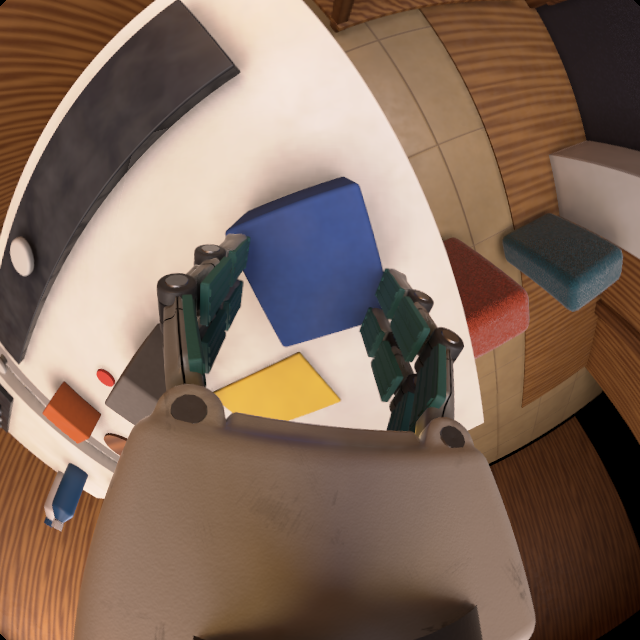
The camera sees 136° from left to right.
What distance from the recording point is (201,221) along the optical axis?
7.50 inches

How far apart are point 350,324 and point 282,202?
0.09 metres

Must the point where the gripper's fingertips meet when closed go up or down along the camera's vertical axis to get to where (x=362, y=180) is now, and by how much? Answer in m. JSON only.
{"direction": "up", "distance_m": 0.091}

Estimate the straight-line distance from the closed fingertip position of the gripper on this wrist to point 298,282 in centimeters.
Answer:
1.7

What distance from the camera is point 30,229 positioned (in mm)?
151

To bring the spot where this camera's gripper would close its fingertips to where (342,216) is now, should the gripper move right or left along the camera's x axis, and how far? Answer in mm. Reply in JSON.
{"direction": "right", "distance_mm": 18}

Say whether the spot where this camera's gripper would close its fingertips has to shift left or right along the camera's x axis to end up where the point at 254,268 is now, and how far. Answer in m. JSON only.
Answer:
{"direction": "left", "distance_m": 0.033}

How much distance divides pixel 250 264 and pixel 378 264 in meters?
0.07

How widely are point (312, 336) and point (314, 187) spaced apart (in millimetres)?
101

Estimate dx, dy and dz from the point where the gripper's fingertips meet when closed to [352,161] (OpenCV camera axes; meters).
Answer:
(0.029, -0.103, 0.023)

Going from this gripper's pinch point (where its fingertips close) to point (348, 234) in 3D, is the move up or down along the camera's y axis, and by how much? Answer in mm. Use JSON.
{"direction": "up", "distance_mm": 36}

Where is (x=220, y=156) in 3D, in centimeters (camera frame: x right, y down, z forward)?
(-7.3, -12.0, 16.4)

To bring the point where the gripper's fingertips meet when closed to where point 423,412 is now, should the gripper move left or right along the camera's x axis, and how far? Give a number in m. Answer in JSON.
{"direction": "right", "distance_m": 0.038}

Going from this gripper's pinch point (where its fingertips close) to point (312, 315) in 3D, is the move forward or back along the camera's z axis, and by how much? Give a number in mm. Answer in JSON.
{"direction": "forward", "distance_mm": 25}

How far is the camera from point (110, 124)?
0.395 ft

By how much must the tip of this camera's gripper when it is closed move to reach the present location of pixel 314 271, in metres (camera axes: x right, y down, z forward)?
(0.003, -0.017, 0.008)

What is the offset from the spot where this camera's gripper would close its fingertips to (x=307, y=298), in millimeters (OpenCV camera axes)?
(-2, -2, 18)

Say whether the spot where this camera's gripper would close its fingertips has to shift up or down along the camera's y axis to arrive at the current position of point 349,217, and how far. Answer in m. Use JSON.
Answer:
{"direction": "up", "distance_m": 0.044}

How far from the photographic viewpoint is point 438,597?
0.02 metres

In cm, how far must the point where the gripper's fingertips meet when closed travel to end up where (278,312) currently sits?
3.1
